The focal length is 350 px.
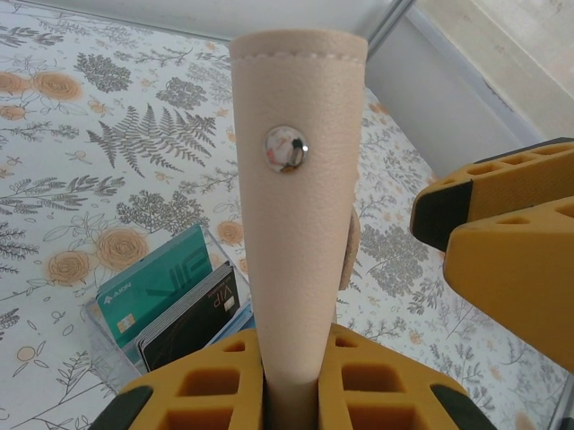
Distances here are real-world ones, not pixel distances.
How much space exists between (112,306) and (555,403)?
1.952 ft

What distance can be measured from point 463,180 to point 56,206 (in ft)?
0.985

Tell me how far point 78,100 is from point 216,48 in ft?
0.864

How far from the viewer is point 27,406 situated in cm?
21.2

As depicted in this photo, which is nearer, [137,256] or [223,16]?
[137,256]

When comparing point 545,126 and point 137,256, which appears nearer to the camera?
point 137,256

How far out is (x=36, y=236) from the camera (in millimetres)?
268

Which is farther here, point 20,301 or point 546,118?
point 546,118

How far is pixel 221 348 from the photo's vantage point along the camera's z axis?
0.257 feet

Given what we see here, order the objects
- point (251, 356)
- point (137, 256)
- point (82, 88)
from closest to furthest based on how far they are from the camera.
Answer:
point (251, 356)
point (137, 256)
point (82, 88)

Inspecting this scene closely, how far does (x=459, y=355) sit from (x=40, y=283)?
457 millimetres

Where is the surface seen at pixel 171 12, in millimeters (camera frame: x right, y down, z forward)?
(-176, -320, 553)

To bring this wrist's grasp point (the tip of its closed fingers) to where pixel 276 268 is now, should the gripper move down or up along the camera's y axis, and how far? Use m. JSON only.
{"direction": "up", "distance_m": 0.027}

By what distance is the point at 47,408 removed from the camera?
0.709 feet

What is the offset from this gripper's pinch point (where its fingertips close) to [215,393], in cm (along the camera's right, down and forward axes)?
(-1.6, 0.2, -2.1)

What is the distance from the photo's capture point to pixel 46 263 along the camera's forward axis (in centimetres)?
26.1

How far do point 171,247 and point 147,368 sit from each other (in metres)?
0.077

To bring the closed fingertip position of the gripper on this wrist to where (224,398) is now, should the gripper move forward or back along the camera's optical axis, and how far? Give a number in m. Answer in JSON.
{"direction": "back", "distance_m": 0.034}

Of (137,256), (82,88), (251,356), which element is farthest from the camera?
(82,88)

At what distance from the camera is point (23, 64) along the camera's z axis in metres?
0.350

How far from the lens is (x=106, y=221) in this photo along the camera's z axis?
0.303 metres

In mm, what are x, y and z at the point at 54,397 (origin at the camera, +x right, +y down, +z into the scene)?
(-145, 115, 221)

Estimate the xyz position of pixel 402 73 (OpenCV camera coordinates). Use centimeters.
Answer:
(27.5, -32.7, 81.1)

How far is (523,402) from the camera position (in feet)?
1.484

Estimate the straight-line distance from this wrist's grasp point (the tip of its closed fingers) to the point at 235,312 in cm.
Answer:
19.7

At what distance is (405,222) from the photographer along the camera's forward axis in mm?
550
